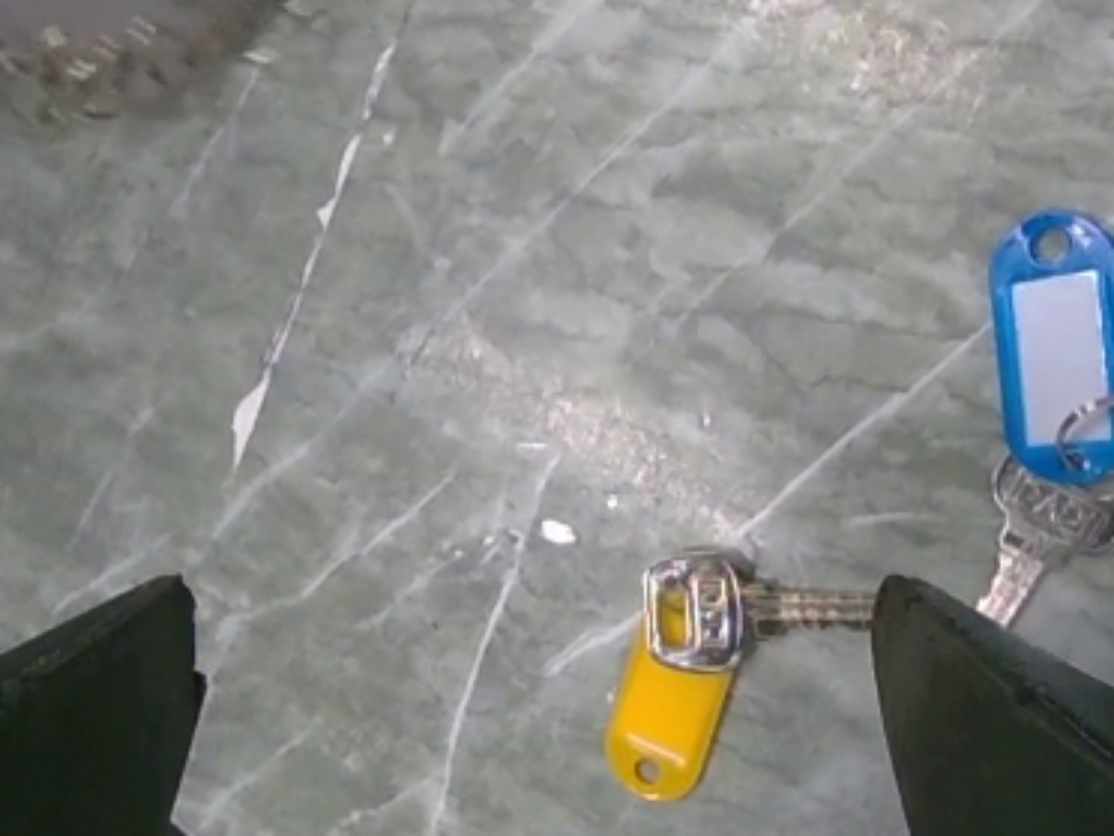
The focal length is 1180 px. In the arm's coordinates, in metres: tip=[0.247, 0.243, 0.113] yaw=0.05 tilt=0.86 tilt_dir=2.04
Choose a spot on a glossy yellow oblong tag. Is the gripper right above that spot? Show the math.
Glossy yellow oblong tag: at (672, 699)
Spot straight below the gripper: (768, 498)
Offset right in the picture ≈ -0.018 m
Offset up in the picture ≈ -0.044 m
Picture right, in the arm's axes = (cos(yaw), sin(yaw)) = (cos(0.05), sin(0.05)) = (0.999, 0.050)
Picture up, in the arm's axes = (-sin(yaw), cos(yaw)) = (-0.050, 0.999)
Move = offset right × picture right + offset up × picture up = -0.018 × (0.999, 0.050) + (-0.044) × (-0.050, 0.999) = (-0.016, -0.045) m
Goal = tip + move = (0.247, 0.243) + (-0.016, -0.045) = (0.231, 0.198) m
Length of the move = √((-0.016)² + (-0.045)²) = 0.048 m
Lined up (within 0.02 m)? 0.048 ≥ 0.02, so no
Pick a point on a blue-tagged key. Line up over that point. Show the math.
Blue-tagged key: at (1061, 361)
Spot straight below the gripper: (768, 498)
Offset right in the picture ≈ 0.055 m
Offset up in the picture ≈ 0.028 m
Picture right, in the arm's axes = (cos(yaw), sin(yaw)) = (cos(0.05), sin(0.05)) = (0.999, 0.050)
Picture up, in the arm's axes = (-sin(yaw), cos(yaw)) = (-0.050, 0.999)
Move = offset right × picture right + offset up × picture up = 0.055 × (0.999, 0.050) + 0.028 × (-0.050, 0.999) = (0.054, 0.031) m
Goal = tip + move = (0.247, 0.243) + (0.054, 0.031) = (0.301, 0.274) m
Length of the move = √(0.054² + 0.031²) = 0.062 m
Lined up before the move (within 0.02 m)? 0.062 ≥ 0.02, so no
